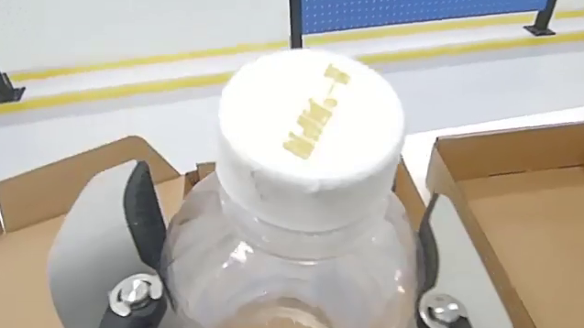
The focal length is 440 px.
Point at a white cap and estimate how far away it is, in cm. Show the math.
Pixel: (308, 125)
Opposite edges: (219, 136), (402, 144)
Apparent span = sqrt((402 - 219)^2 + (144 - 136)^2) = 183 px
Physical span ≈ 3.3 cm
Depth = focal length * physical span / apparent span = 440 * 3.3 / 183 = 7.9 cm
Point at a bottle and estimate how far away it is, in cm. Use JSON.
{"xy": [288, 266], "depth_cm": 9.3}
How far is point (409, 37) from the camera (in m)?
2.490
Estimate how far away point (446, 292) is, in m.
0.099
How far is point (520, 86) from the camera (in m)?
2.217
